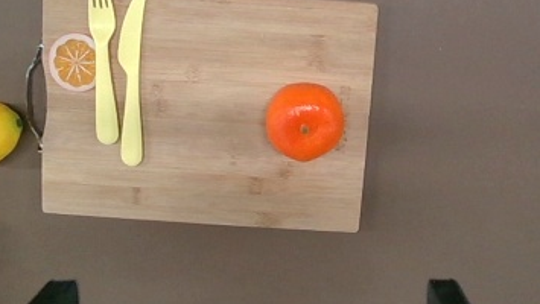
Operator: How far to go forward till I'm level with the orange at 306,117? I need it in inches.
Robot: 14.6
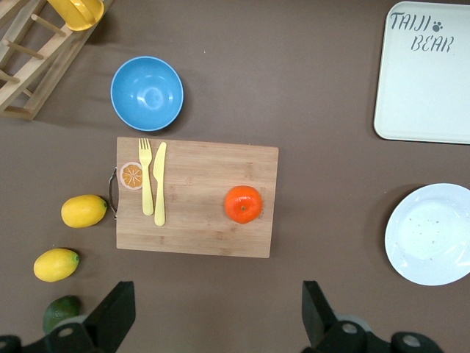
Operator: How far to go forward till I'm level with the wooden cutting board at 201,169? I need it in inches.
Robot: 16.7
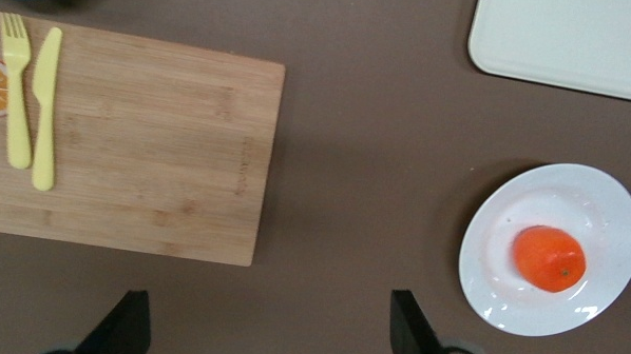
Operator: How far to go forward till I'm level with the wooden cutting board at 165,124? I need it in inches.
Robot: 10.9
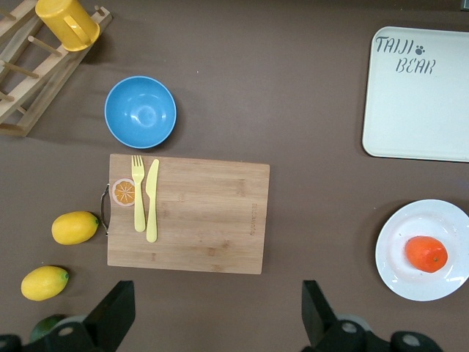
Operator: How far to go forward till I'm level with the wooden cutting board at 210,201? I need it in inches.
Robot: 16.7
